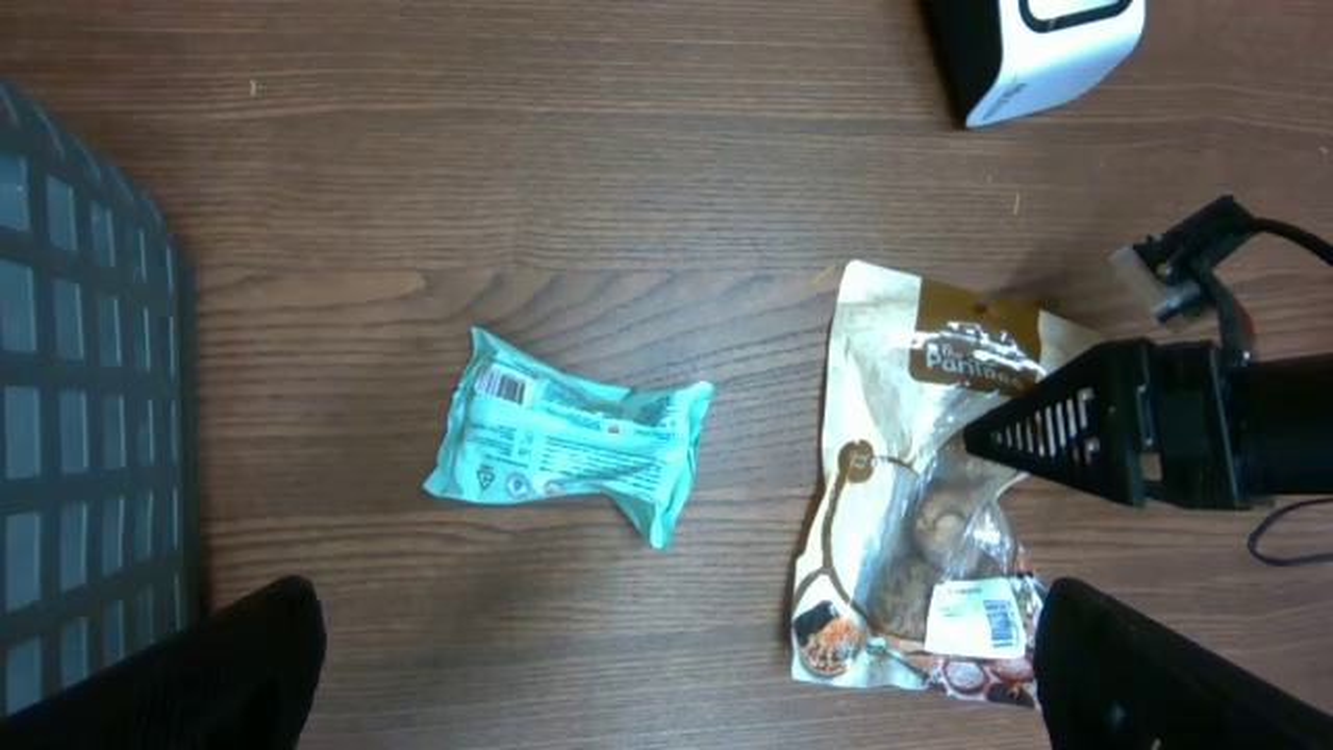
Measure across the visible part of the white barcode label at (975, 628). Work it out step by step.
True size ~ 4.2 cm
Edge pixels: (975, 582), (975, 657)
Size in the image = 657 - 582 = 75 px
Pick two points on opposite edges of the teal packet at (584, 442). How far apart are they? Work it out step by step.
True size ~ 11.9 cm
Edge pixels: (451, 411), (694, 468)
Size in the image = sqrt((694 - 451)**2 + (468 - 411)**2) = 250 px
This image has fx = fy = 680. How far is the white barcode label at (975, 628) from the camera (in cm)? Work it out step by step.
Distance = focal length * true size / size in the image = 680 * 4.2 / 75 = 38.1 cm
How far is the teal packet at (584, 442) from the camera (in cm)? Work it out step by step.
Distance = focal length * true size / size in the image = 680 * 11.9 / 250 = 32.4 cm
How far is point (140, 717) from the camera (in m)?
0.06
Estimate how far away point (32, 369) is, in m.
0.20
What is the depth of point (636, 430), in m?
0.32
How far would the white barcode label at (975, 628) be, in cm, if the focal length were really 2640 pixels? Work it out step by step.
Distance = focal length * true size / size in the image = 2640 * 4.2 / 75 = 147.8 cm
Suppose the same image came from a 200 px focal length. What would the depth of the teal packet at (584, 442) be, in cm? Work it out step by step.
Distance = focal length * true size / size in the image = 200 * 11.9 / 250 = 9.5 cm
